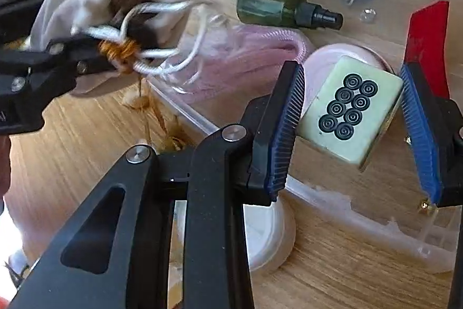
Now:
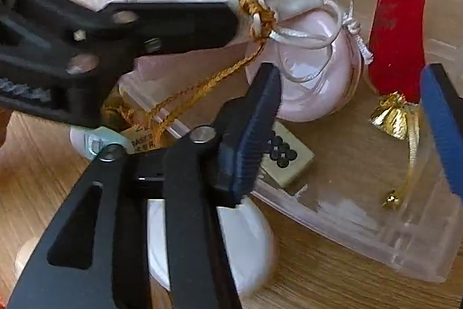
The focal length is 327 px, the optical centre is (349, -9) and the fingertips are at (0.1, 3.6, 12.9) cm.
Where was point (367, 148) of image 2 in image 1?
[405, 164]
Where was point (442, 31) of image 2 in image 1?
out of view
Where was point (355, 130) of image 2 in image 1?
[395, 150]
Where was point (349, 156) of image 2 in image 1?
[390, 172]
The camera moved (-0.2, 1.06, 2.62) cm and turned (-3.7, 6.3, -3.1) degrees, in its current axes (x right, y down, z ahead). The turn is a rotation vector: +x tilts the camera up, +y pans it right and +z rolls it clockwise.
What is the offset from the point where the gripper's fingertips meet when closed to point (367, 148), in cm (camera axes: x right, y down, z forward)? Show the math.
Same point in image 1: (405, 164)
Lens distortion: too large to triangulate
Depth ≈ 17.1 cm
Right of the camera ≈ 1.1 cm
Down from the camera ≈ 8.9 cm
Offset = (right, down, depth) − fingertips = (1.1, 8.9, 17.1) − (0.1, 3.6, 12.9) = (1.0, 5.3, 4.2) cm
Between the fingers? no
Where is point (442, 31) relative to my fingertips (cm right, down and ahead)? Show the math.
Same point in image 1: out of view, so can't triangulate
Depth ≈ 22.3 cm
Right of the camera ≈ 6.6 cm
Down from the camera ≈ 2.8 cm
Offset = (right, down, depth) − fingertips = (6.6, 2.8, 22.3) − (0.1, 3.6, 12.9) = (6.5, -0.8, 9.4) cm
Between the fingers? no
